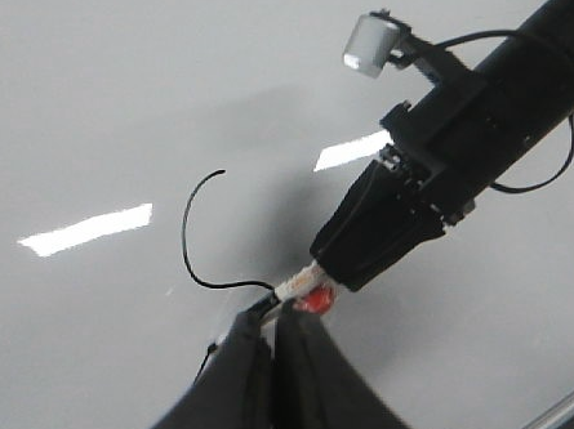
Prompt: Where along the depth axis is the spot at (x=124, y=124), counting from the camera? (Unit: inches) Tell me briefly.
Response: 16 inches, roughly.

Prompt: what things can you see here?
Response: black mechanical device, thin dark wires, pale shiny surface, dark gripper at the bottom

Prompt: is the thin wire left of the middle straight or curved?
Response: it's curved, with its free end sticking up.

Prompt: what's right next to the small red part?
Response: a small whitish piece is right next to it, by the end of the black device.

